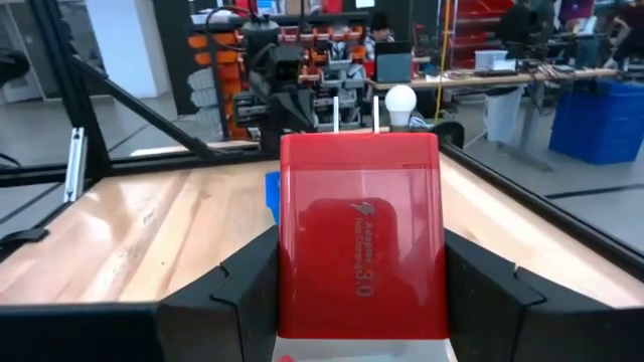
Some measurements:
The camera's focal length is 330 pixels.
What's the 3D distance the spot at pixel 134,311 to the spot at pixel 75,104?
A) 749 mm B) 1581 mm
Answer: A) 749 mm
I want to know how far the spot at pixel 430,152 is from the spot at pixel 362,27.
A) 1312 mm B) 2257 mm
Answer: B) 2257 mm
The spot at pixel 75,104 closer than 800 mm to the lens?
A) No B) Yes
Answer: B) Yes
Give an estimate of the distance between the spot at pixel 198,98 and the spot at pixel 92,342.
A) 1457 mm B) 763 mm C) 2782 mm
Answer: C) 2782 mm
